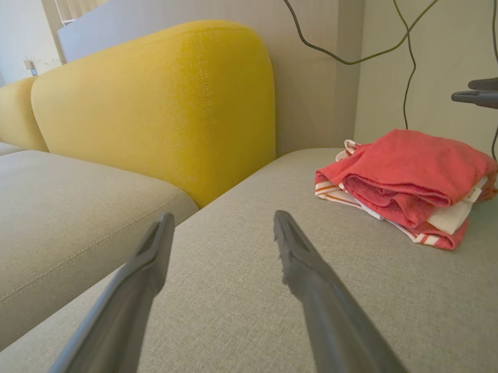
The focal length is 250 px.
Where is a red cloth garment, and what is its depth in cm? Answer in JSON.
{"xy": [410, 174], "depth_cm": 28.5}
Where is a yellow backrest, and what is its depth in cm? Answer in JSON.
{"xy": [156, 109], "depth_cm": 61.5}
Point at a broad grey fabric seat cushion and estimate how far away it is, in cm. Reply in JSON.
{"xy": [458, 304], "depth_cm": 19.5}
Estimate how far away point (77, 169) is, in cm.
77.9
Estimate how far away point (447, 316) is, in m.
0.188
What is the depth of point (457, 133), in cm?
66.1
